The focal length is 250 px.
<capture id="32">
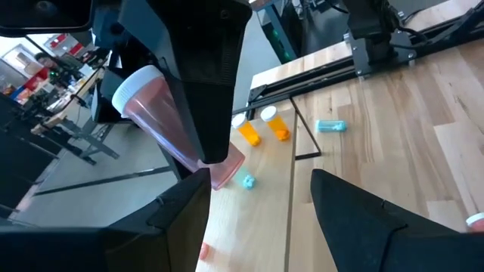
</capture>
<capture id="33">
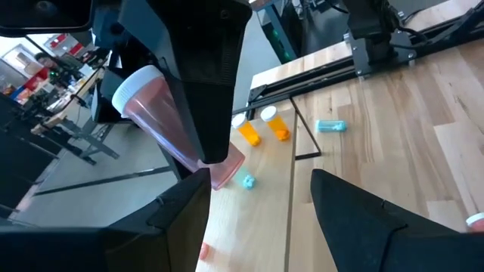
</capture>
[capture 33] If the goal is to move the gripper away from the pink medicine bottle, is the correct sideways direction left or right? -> Right.
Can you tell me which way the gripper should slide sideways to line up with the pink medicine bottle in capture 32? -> Left.
